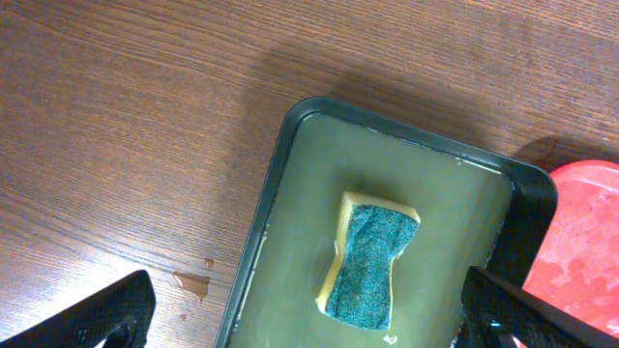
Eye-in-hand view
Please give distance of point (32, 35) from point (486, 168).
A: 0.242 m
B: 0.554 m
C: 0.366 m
C
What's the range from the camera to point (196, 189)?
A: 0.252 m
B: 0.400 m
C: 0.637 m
A
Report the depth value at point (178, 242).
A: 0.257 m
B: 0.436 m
A
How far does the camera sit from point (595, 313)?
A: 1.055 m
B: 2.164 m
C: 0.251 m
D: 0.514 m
C
